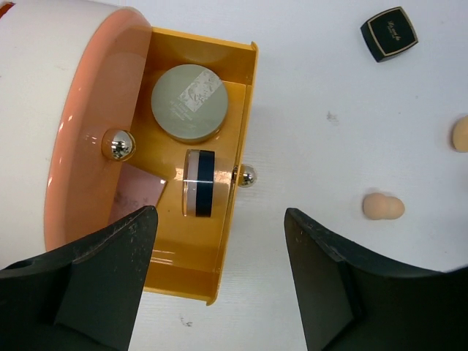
(1) Give the lateral move that would center the gripper on the dark round compact.
Solution: Left: 2.2 cm.
(2) Give the lateral move that would center the gripper on the pale green disc.
Solution: Left: 3.6 cm.
(3) Give the lateral move that would center the gripper on the yellow drawer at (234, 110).
Solution: Right: 0.8 cm.
(4) What forward distance along the tool axis separates the fingertips from the pale green disc?
Solution: Roughly 15.3 cm.
(5) how far till the fingertips are even with the yellow drawer
Solution: Roughly 17.1 cm.
